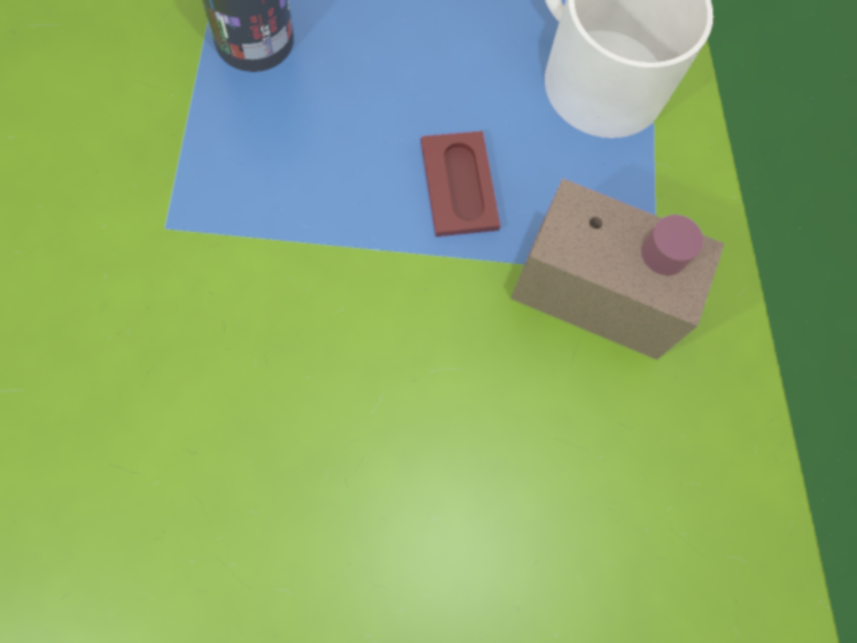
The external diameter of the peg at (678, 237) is 2.9 cm.
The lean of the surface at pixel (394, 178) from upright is 90 degrees.
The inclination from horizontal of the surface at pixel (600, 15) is 89 degrees.
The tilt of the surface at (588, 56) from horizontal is 89 degrees.
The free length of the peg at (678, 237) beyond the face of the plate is 2.3 cm.
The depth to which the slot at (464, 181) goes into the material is 0.6 cm.
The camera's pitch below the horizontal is 71 degrees.
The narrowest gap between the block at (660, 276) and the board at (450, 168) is 2.5 cm.
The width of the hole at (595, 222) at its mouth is 0.9 cm.
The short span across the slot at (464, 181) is 2.3 cm.
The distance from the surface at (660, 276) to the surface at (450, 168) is 17.5 cm.
